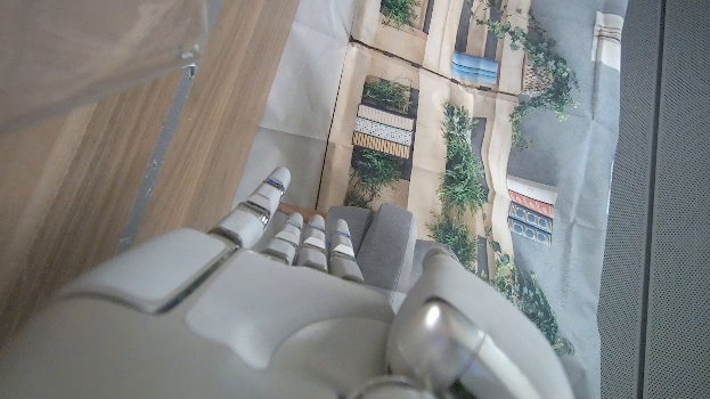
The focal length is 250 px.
Query: Give the pixel coordinates of a plant-printed backdrop.
Result: [448, 110]
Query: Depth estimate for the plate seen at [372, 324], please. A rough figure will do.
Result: Plate not found
